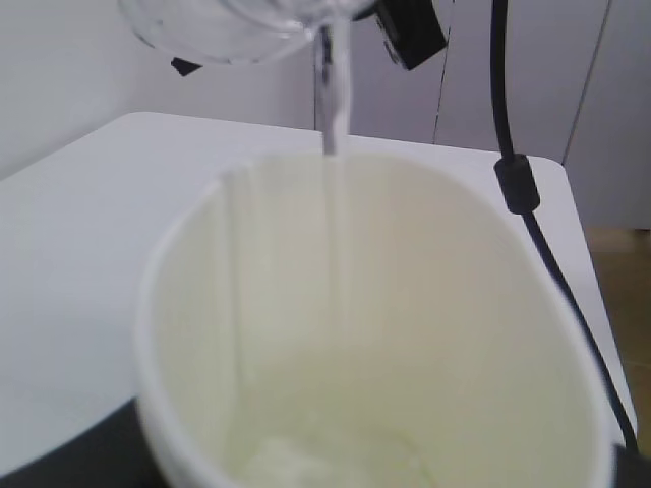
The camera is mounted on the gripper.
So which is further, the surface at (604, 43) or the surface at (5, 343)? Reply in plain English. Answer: In terms of distance to the camera, between the surface at (604, 43) and the surface at (5, 343) the larger belongs to the surface at (604, 43).
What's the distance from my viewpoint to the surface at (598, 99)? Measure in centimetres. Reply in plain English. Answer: From the lens, the surface at (598, 99) is about 131 cm away.
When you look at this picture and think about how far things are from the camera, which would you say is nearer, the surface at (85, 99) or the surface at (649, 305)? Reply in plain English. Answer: Of the surface at (85, 99) and the surface at (649, 305), the shallower in depth is the surface at (85, 99).
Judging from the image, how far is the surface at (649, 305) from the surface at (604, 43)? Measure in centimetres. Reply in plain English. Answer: The estimated distance from the surface at (604, 43) to the surface at (649, 305) is 69 cm.
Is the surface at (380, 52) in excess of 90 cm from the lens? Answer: Yes.
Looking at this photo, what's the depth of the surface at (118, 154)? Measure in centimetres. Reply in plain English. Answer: From the viewpoint of this photo, the surface at (118, 154) is 59 cm away.
